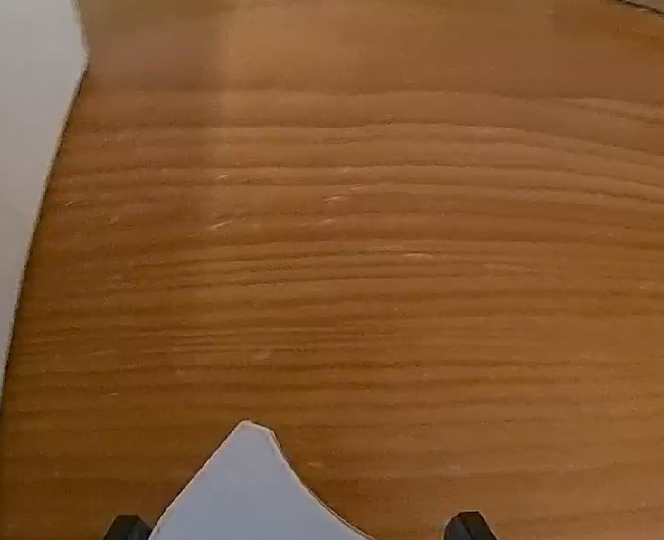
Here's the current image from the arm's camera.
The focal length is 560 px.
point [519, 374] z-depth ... 0.156 m.
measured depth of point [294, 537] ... 0.088 m.
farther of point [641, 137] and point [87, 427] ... Point [641, 137].
